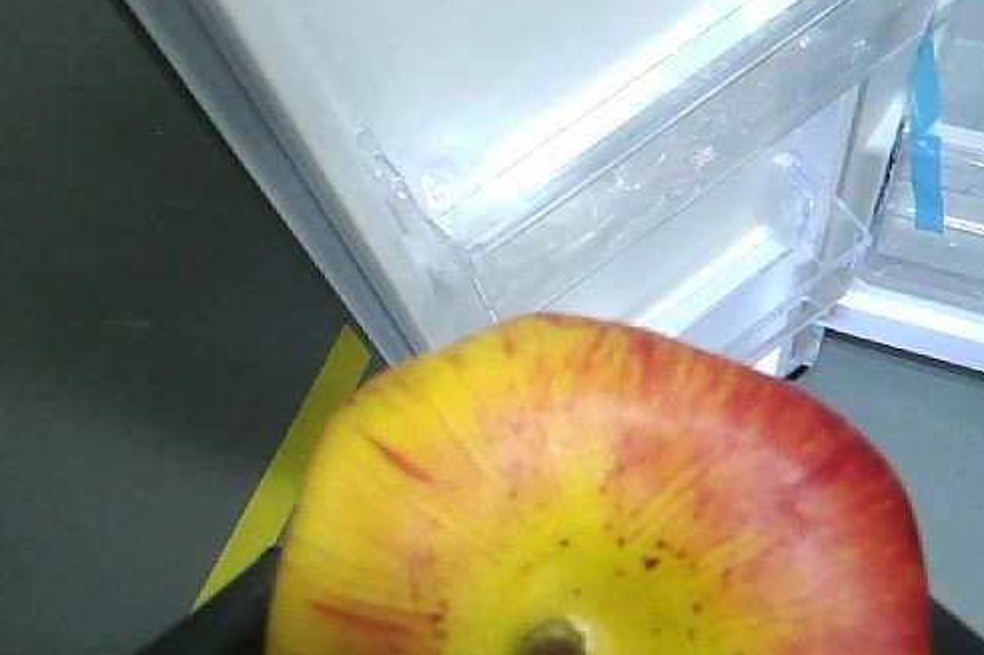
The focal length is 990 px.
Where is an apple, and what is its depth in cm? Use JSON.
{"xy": [602, 607], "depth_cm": 8.8}
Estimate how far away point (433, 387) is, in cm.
9.5
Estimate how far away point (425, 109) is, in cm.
44.2
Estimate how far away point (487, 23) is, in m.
0.433
